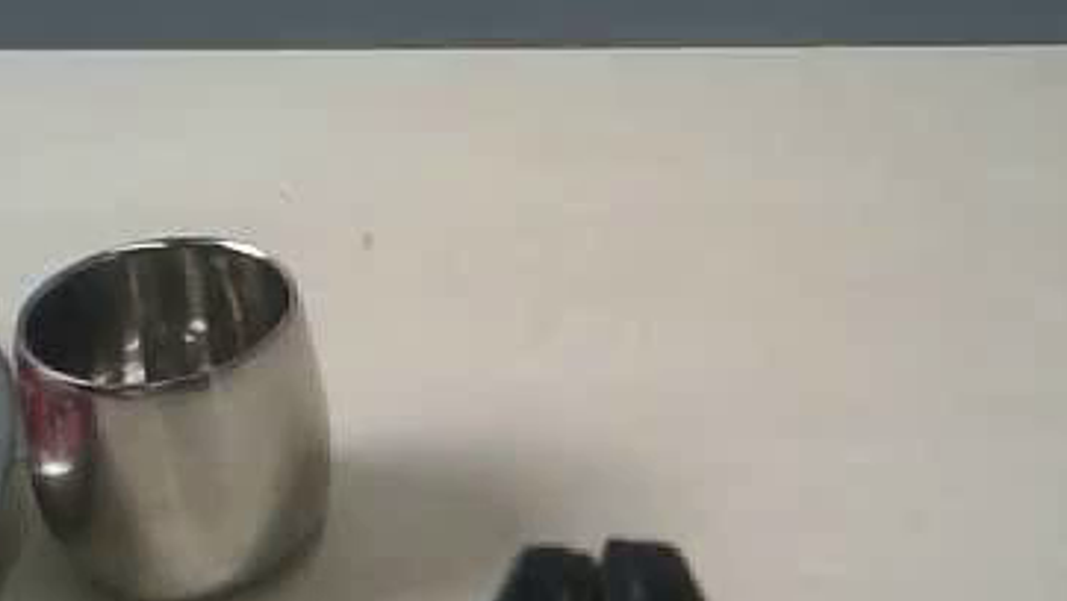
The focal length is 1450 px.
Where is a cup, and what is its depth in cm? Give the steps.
Position in the image: (178, 416)
Opposite edges: (27, 443), (324, 401)
Size in pixels = sqrt((324 - 27)**2 + (443 - 401)**2) = 300 px
True size ~ 7.1 cm
Distance = focal length * true size / size in pixels = 1450 * 7.1 / 300 = 34.3 cm
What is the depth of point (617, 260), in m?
0.523
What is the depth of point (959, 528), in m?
0.405
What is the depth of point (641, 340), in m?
0.481
